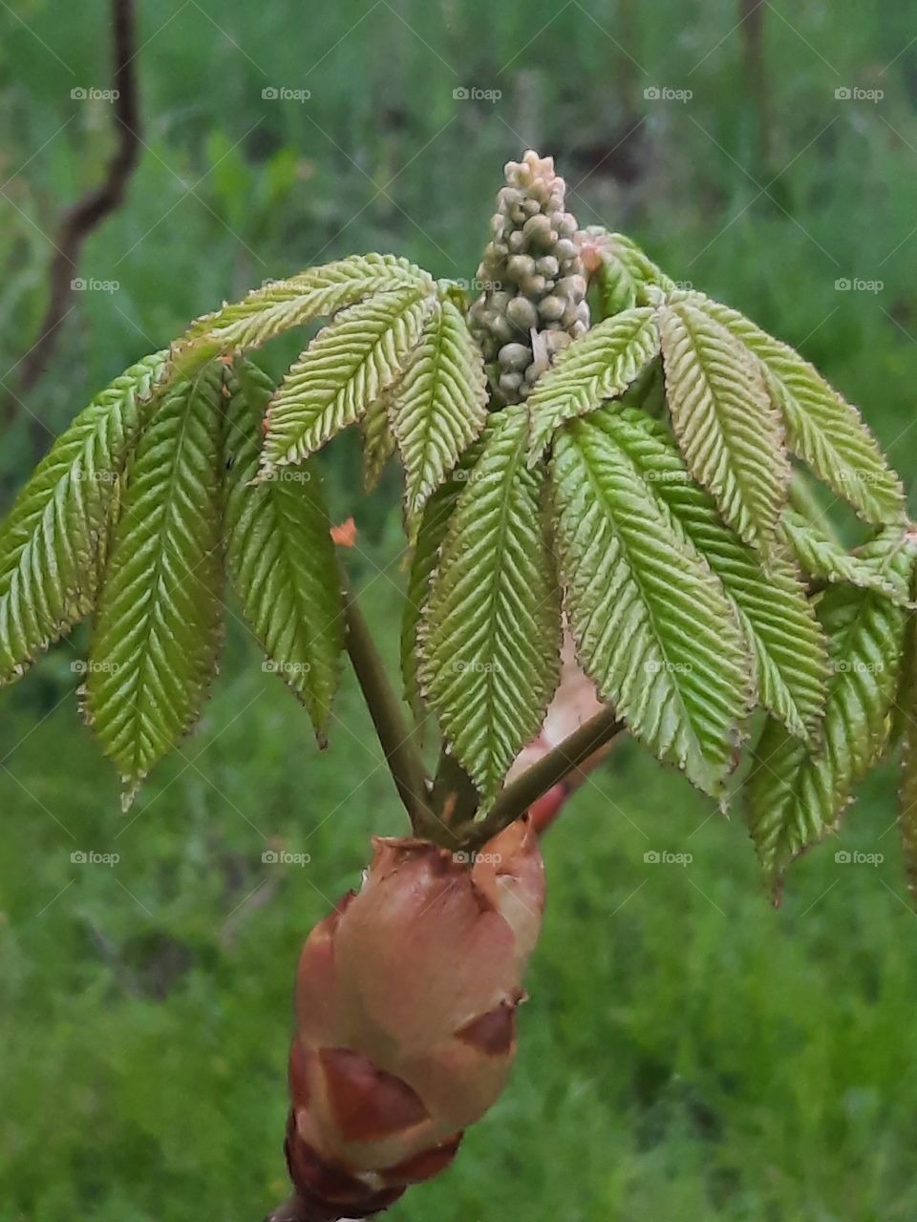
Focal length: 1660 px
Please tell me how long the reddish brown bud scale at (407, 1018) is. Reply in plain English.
At full length, the reddish brown bud scale at (407, 1018) measures close to 4.2 cm.
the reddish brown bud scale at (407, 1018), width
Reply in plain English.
The reddish brown bud scale at (407, 1018) has a width of 2.2 cm.
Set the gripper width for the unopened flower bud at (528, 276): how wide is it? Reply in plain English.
The unopened flower bud at (528, 276) is roughly 0.9 cm across.
